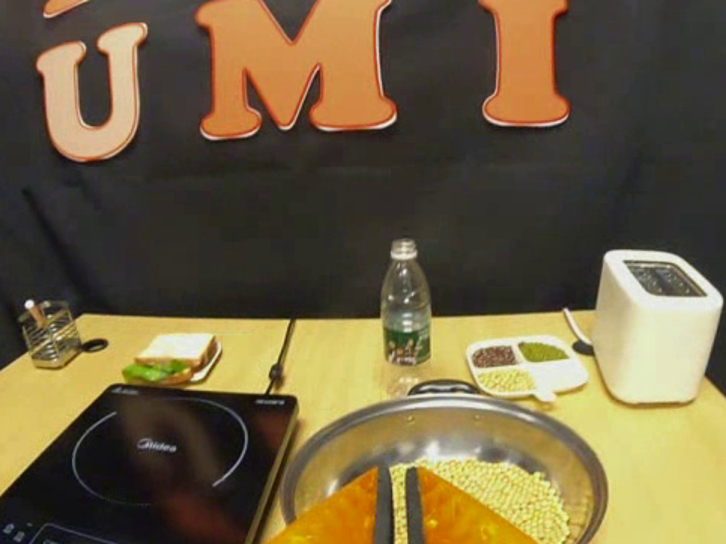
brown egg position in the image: not in the image
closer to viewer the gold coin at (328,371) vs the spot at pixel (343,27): can't see any gold coin
depth of the pot at (444,442): 16.6 inches
